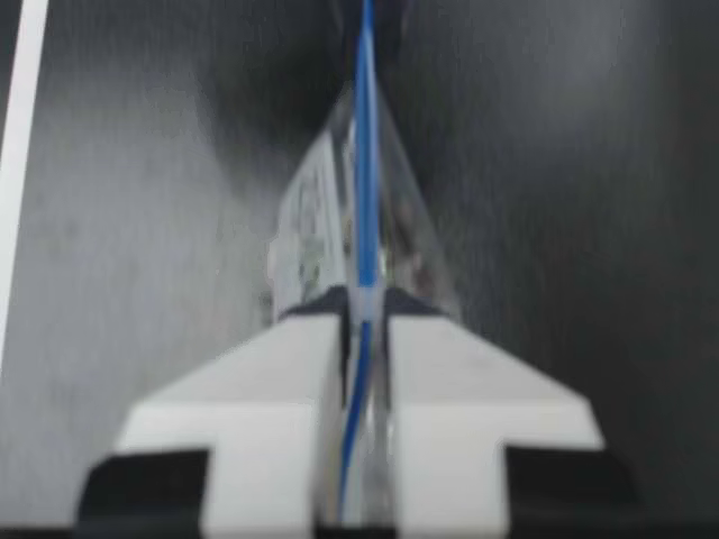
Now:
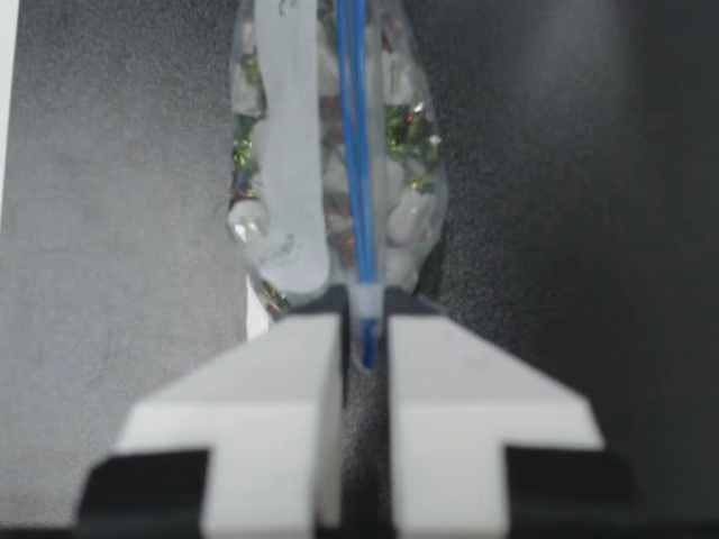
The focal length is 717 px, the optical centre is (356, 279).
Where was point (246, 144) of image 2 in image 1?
hidden
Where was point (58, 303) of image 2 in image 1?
out of view
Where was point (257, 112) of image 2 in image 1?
hidden
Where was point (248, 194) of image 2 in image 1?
hidden
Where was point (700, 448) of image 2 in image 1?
out of view
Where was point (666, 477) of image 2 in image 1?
out of view
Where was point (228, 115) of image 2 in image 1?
hidden
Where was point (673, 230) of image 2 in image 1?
out of view
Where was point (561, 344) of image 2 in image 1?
out of view
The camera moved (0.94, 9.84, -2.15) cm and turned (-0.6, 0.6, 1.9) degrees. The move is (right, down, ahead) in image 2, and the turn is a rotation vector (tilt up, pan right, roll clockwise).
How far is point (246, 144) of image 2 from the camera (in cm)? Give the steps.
In image 1: hidden, so can't triangulate
Estimated depth ≈ 29.8 cm
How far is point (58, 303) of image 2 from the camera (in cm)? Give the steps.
In image 1: out of view, so can't triangulate
Estimated depth ≈ 28.7 cm
